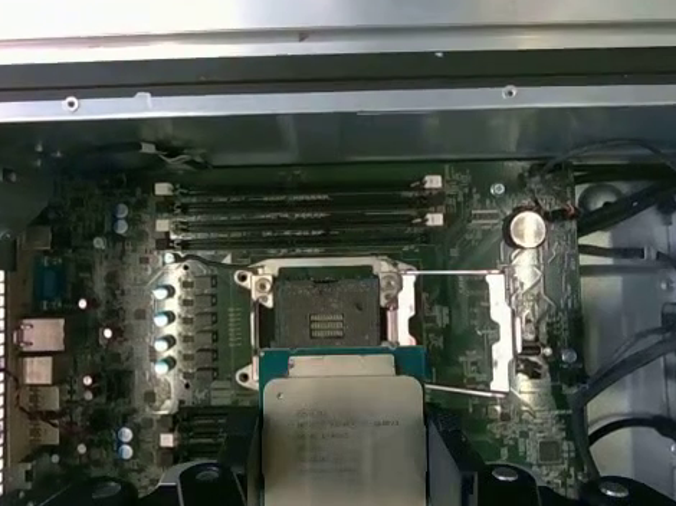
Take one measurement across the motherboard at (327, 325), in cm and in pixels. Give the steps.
Real span ≈ 30.0 cm
Edges: (20, 323), (581, 328)
Span in pixels = √((581 - 20)² + (328 - 323)²) = 561 px
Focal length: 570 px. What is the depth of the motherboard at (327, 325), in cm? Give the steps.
Distance from the camera = focal length · real span / span in pixels = 570 · 30.0 / 561 = 30.5 cm
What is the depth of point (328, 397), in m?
0.152
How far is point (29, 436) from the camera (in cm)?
30.2
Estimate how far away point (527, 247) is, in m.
0.315
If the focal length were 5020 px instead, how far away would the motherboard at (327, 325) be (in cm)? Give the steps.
Distance from the camera = focal length · real span / span in pixels = 5020 · 30.0 / 561 = 268.4 cm
